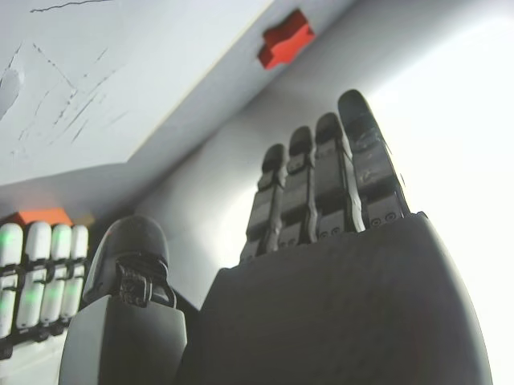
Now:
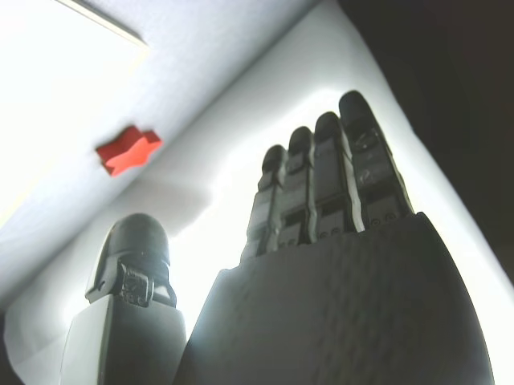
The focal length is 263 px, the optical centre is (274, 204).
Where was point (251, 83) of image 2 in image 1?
out of view
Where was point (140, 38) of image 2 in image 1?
out of view
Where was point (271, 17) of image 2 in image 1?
out of view
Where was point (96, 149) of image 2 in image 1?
[264, 33]
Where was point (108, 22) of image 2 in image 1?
out of view
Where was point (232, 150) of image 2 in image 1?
[373, 54]
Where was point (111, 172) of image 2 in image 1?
[266, 65]
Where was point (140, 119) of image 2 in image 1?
[307, 3]
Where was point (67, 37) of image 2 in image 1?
out of view
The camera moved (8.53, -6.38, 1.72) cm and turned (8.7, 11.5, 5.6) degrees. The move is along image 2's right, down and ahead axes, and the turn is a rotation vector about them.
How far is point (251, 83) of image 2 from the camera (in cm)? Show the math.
Same point in image 1: out of view, so can't triangulate
Depth ≈ 30.2 cm
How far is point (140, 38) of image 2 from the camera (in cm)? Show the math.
Same point in image 1: out of view, so can't triangulate
Depth ≈ 15.8 cm
